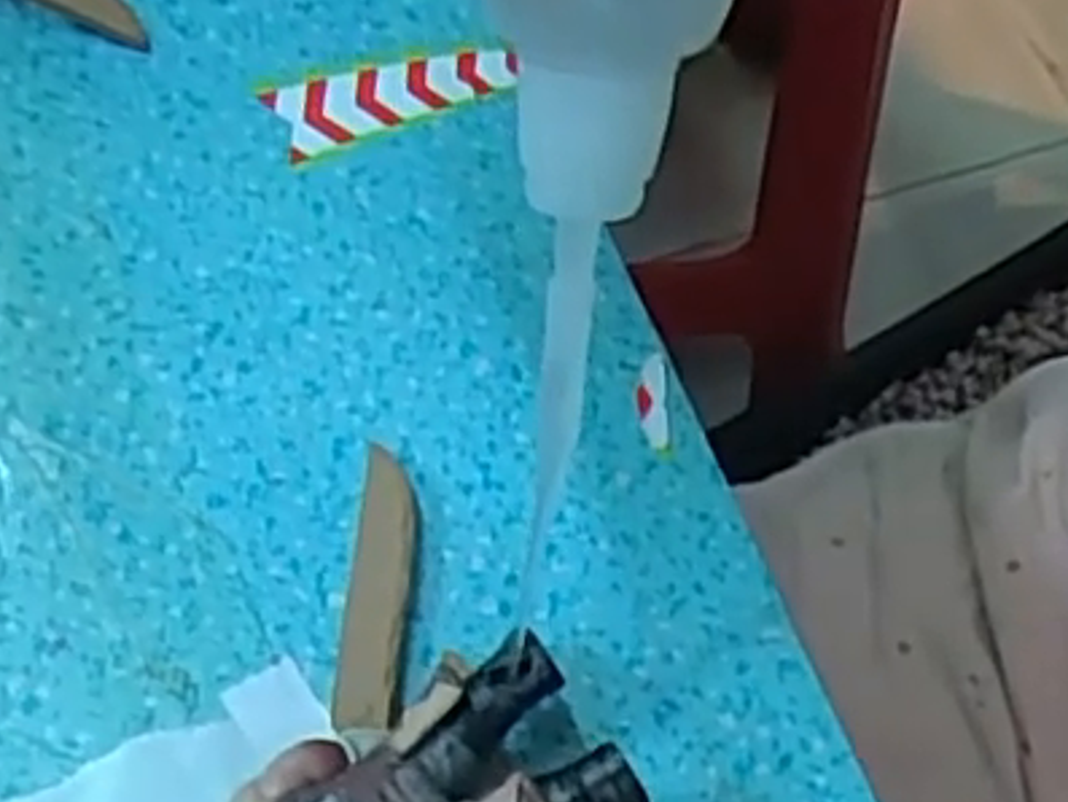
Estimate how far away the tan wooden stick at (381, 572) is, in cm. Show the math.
Edge pixels: (390, 450), (355, 730)
Actual size ≈ 4.1 cm
Size in the image = √((390 - 355)² + (730 - 450)²) = 282 px
Focal length ≈ 1570 px
Distance = focal length · actual size / size in the image = 1570 · 4.1 / 282 = 22.8 cm
